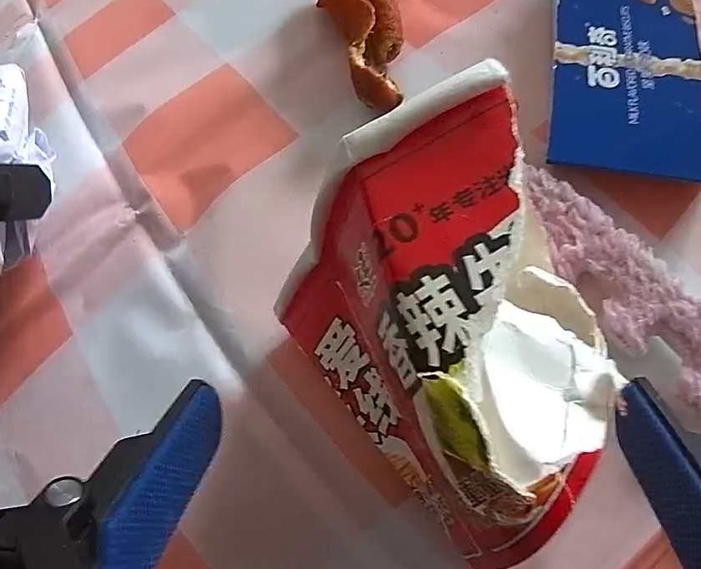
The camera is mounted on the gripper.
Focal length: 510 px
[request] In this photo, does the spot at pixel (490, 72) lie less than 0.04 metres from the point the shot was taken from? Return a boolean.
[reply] false
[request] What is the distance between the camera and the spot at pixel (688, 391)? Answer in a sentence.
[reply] The camera sees the spot at pixel (688, 391) at a depth of 0.110 metres.
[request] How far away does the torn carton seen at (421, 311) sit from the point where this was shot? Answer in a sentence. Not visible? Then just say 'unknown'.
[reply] In this image, the depth of the torn carton seen at (421, 311) is roughly 0.089 metres.
